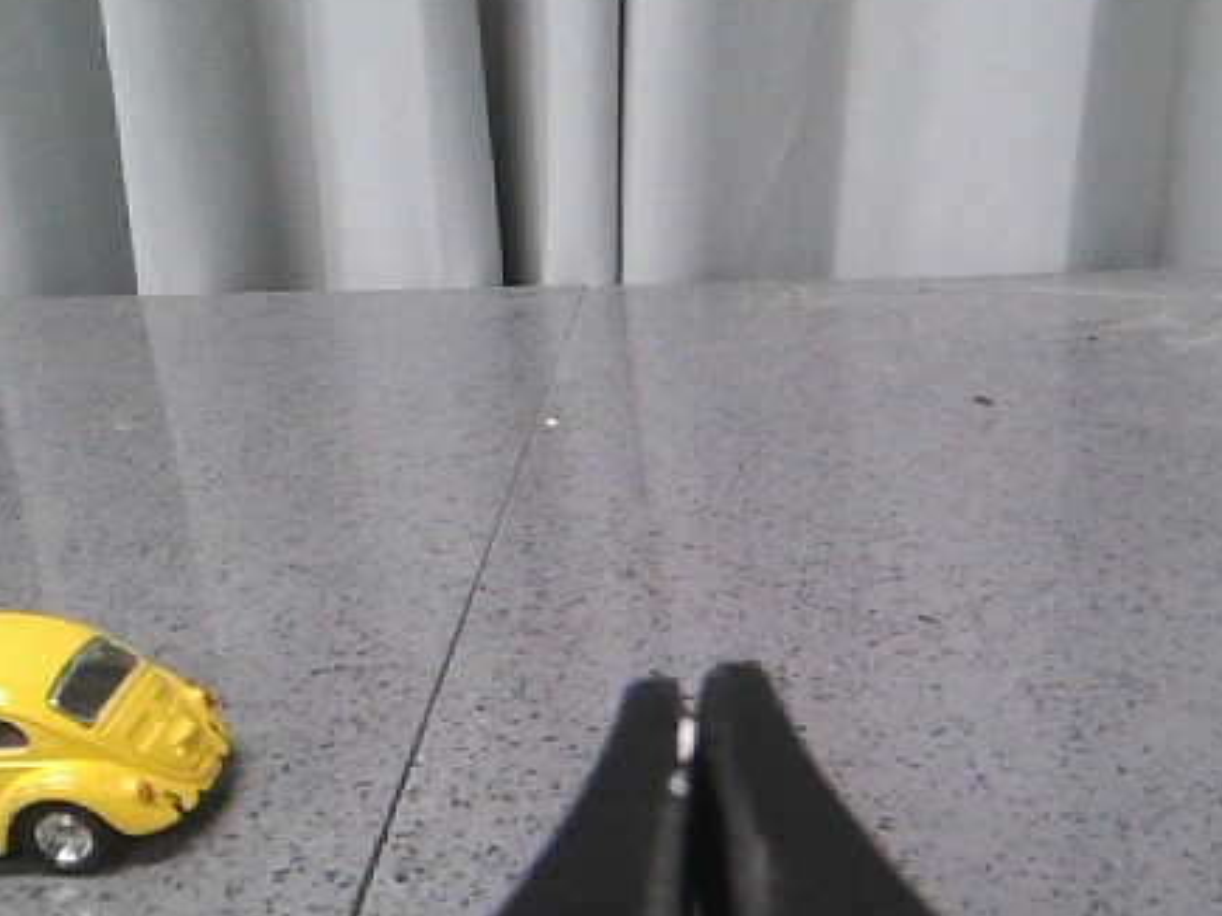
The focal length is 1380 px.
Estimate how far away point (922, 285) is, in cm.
68.8
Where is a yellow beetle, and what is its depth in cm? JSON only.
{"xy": [4, 731], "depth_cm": 27.4}
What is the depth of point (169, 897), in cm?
27.1
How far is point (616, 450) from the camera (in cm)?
48.6
